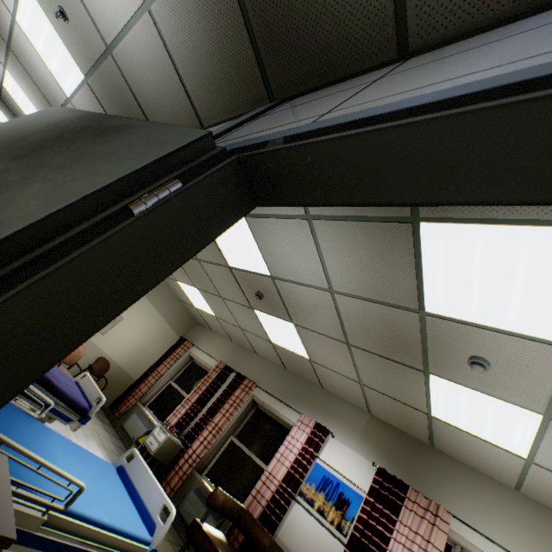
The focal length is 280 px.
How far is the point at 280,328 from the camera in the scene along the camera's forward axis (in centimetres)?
496

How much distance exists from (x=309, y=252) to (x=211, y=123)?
164 centimetres

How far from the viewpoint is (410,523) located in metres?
3.57

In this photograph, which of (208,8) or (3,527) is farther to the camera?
(208,8)

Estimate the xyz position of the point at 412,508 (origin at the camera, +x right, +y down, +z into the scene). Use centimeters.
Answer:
(182, 310, 368)

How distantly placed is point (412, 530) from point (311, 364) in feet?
8.32

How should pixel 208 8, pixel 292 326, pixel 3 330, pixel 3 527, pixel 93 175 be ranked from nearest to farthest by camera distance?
pixel 3 330, pixel 93 175, pixel 3 527, pixel 208 8, pixel 292 326

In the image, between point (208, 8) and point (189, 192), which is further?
point (208, 8)

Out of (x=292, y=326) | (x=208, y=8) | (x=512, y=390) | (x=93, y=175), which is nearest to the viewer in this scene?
(x=93, y=175)

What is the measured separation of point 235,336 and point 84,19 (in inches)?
240

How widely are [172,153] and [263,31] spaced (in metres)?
1.61

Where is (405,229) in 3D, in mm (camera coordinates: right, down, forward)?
(1020, -362, 2168)

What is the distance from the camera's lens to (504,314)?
6.91 ft

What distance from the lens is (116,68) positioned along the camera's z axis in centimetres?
311

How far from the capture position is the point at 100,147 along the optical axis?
1023mm

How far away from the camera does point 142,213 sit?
82 cm

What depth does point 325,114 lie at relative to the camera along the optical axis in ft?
3.51

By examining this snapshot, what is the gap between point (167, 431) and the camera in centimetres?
528

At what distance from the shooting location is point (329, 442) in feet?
15.8

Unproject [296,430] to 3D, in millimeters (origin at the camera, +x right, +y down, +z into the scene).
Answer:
(367, 2800, 4992)

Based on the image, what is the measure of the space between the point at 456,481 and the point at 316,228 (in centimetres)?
411

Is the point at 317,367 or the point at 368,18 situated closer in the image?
the point at 368,18

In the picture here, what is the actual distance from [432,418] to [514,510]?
4.51 feet
